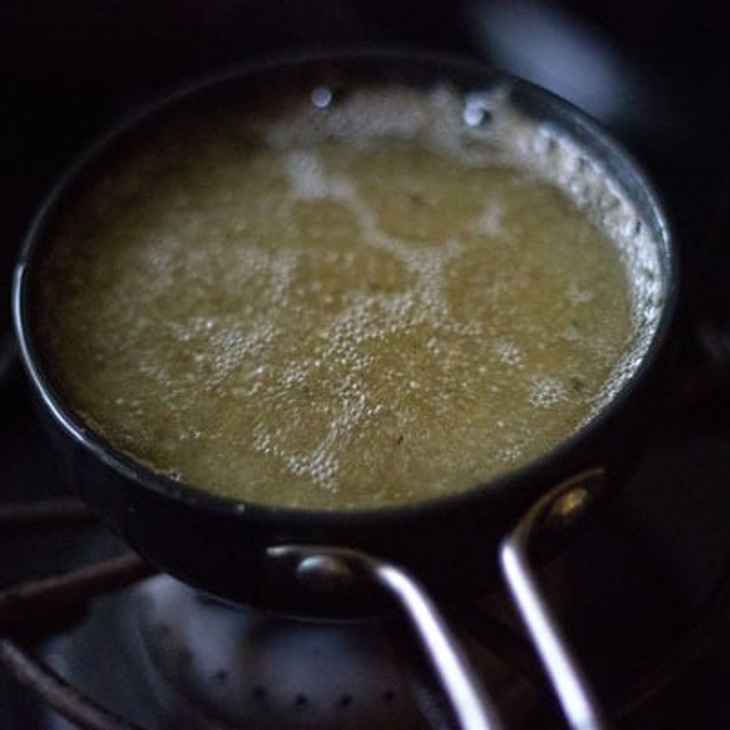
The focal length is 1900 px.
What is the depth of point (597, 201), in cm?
47.7
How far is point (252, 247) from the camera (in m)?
0.481
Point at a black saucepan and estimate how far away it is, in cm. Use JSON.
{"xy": [402, 530], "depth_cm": 39.0}
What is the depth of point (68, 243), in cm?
46.8
